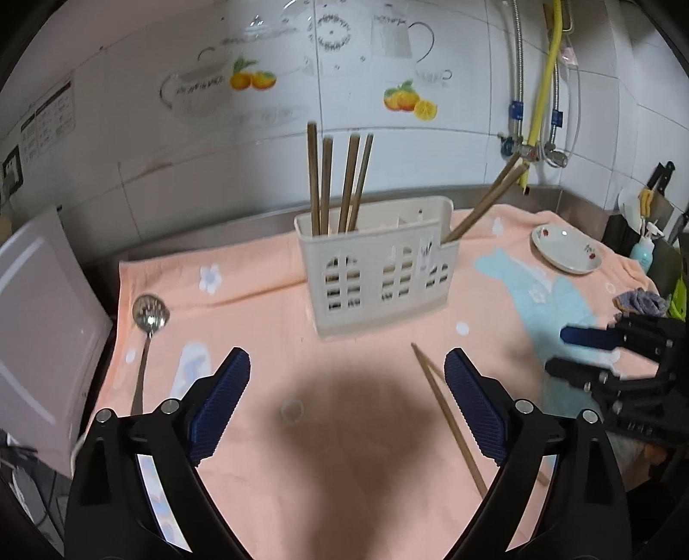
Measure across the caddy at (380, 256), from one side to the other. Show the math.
Real size ≈ 15.1 cm
Edges: (371, 203), (393, 323)
Size in pixels = √((393 − 371)² + (323 − 203)²) = 122 px
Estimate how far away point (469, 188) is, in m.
0.449
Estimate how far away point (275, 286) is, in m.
0.401
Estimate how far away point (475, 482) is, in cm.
16.6
